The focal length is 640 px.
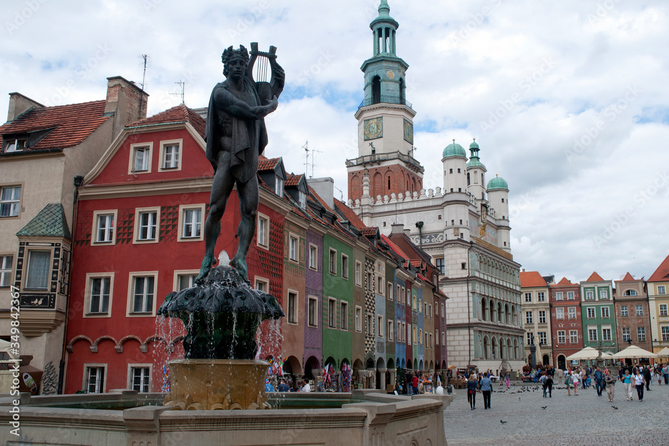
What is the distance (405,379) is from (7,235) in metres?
24.3

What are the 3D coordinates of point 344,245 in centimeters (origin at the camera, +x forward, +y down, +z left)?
(3425, 121, -52)

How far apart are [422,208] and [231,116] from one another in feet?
211

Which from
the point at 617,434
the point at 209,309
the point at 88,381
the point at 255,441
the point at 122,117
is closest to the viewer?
the point at 255,441

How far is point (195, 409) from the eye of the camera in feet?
23.4

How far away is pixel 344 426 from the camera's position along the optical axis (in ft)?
18.8

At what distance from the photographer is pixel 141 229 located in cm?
2466

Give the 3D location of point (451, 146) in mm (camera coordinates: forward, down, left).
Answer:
(73562, -8793, -13418)

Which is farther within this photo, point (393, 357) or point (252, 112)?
point (393, 357)

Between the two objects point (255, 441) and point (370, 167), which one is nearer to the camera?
point (255, 441)

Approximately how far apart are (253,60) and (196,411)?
5268mm

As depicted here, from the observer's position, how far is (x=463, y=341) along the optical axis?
6969 cm

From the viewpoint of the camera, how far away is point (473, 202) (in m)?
74.8

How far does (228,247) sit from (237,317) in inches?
629

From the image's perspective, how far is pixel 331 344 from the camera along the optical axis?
3150 cm

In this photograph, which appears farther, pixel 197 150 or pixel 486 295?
pixel 486 295

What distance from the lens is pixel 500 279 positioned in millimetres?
79000

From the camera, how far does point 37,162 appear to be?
25.0m

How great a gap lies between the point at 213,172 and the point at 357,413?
19285 millimetres

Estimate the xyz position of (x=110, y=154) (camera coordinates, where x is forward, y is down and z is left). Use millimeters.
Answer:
(25359, -2715, 8817)

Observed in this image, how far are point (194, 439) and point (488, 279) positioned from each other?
235 ft

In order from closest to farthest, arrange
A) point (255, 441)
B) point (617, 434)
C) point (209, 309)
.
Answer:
point (255, 441) → point (209, 309) → point (617, 434)

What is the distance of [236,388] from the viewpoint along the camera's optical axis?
7355 mm
